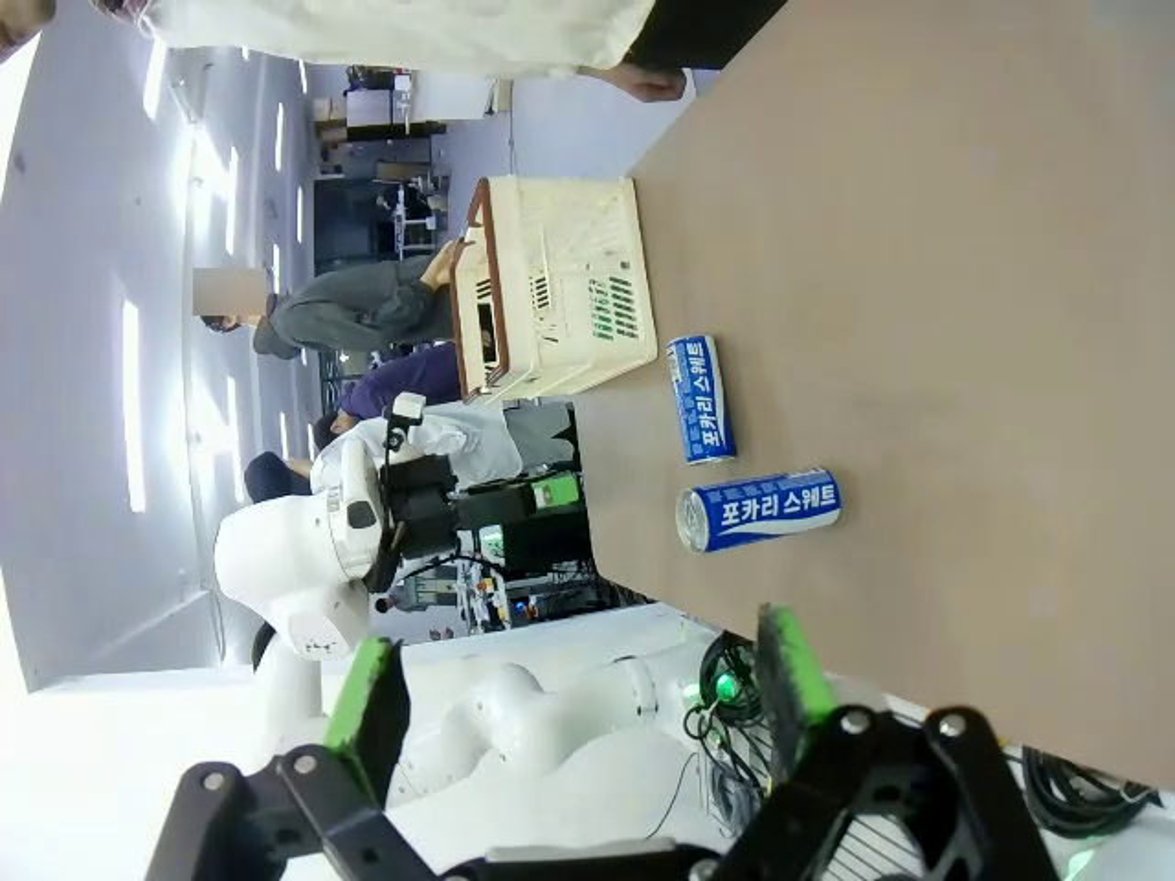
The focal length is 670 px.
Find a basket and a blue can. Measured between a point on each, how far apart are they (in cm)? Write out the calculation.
Basket: pixel (553, 311), depth: about 78.8 cm
Blue can: pixel (740, 512), depth: about 49.8 cm
Offset across the image: about 26.9 cm
Depth offset = 78.8 - 49.8 = 29.0 cm
Total distance = sqrt(offset across the image^2 + depth offset^2) = sqrt(26.9^2 + 29.0^2) = 39.6 cm
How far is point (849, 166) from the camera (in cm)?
45.1
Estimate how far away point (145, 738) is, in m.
1.567
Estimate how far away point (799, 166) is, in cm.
50.8
